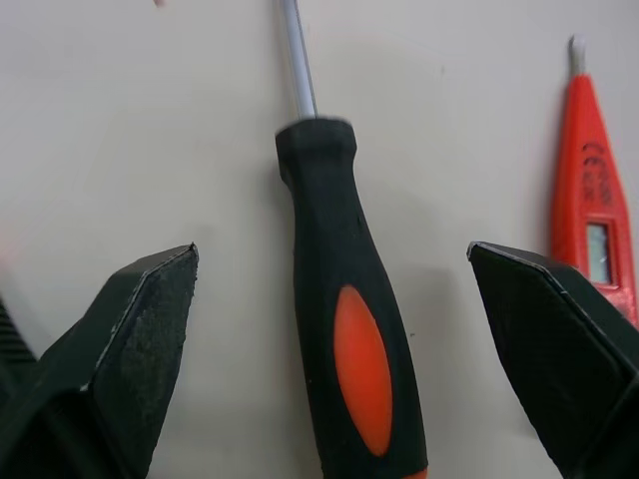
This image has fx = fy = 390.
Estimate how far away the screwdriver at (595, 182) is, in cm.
10.8
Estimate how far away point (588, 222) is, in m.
0.11
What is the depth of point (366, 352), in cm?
8.5
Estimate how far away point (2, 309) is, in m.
0.10
